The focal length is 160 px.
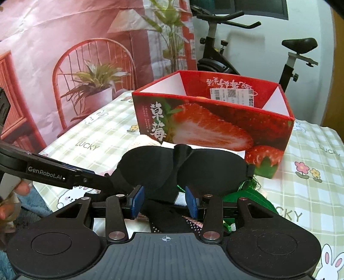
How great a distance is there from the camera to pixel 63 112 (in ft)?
1.879

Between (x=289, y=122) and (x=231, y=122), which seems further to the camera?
(x=231, y=122)

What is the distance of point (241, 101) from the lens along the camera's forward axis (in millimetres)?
403

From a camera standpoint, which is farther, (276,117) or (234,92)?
(234,92)

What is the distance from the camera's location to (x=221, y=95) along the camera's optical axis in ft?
1.407

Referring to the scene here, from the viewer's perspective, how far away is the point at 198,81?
0.445 metres

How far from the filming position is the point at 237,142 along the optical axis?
0.828ft

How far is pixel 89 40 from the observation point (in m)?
0.510

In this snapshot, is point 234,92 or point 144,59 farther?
point 144,59

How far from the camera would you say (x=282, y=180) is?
9.59 inches

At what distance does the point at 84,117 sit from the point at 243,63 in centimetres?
123.5

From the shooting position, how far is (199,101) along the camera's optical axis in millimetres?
246

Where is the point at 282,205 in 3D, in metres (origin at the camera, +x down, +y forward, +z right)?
(0.091, 0.202, 0.197)

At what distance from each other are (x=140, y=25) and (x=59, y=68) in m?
0.454

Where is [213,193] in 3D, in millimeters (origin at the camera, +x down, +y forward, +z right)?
(55, 200, 64)

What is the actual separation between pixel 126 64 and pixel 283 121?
72.5cm

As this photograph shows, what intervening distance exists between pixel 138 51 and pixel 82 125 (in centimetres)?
47.6
